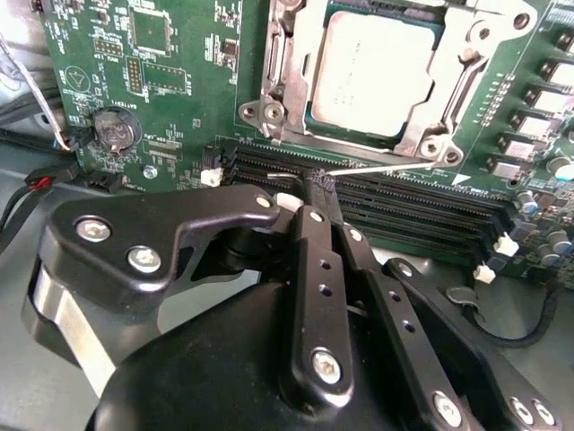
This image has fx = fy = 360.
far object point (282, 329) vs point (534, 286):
point (534, 286)
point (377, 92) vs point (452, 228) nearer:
point (377, 92)
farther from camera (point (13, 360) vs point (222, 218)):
point (13, 360)
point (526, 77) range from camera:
13.4cm
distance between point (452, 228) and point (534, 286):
6.5cm
